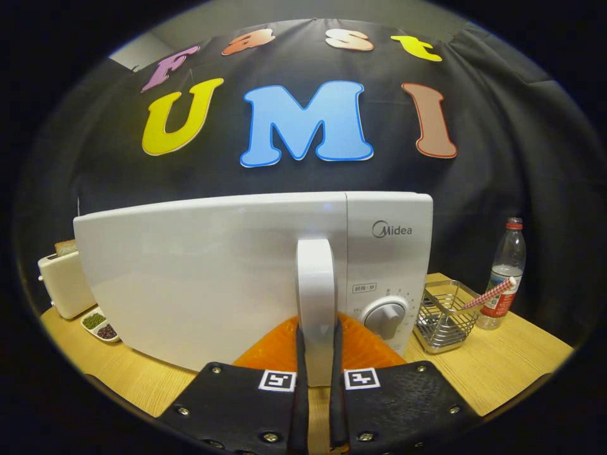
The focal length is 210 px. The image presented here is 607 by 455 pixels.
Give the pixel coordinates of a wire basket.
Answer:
(443,316)

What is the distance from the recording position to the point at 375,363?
0.07 meters

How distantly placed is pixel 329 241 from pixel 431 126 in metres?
0.56

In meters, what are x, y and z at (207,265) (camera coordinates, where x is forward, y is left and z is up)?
(0.135, 0.069, -0.030)

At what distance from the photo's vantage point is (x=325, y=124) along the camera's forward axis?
0.46 metres

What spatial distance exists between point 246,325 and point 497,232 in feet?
2.25

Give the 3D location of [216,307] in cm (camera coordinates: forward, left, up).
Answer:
(14.0, 6.9, -7.0)

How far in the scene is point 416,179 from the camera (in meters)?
0.46

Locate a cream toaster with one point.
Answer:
(64,281)

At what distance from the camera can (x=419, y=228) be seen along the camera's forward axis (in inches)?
5.29

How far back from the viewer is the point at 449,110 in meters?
0.41

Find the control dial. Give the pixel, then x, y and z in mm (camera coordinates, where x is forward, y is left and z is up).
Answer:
[387,316], at (136, -63, -78)

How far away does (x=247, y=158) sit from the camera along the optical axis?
1.595 ft

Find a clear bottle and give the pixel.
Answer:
(503,278)

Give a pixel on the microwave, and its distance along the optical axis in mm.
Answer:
(263, 272), 135 mm

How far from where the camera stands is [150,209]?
5.10 inches

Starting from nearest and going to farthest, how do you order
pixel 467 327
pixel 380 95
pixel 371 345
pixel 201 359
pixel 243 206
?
1. pixel 371 345
2. pixel 243 206
3. pixel 201 359
4. pixel 467 327
5. pixel 380 95

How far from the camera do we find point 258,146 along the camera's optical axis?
481mm

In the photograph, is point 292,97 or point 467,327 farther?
point 292,97

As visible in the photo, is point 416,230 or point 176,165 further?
point 176,165

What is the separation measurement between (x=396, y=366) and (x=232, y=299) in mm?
120

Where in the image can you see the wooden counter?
(510, 366)

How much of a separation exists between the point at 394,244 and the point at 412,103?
57.2 centimetres
